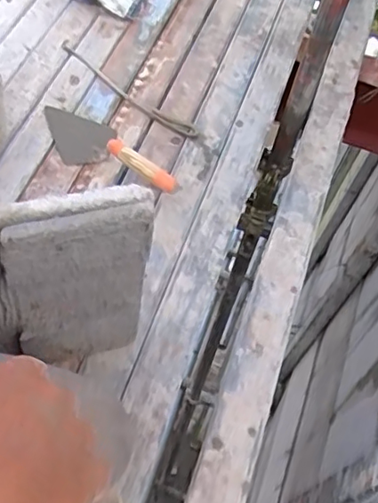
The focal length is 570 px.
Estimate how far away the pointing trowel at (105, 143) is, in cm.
109.7
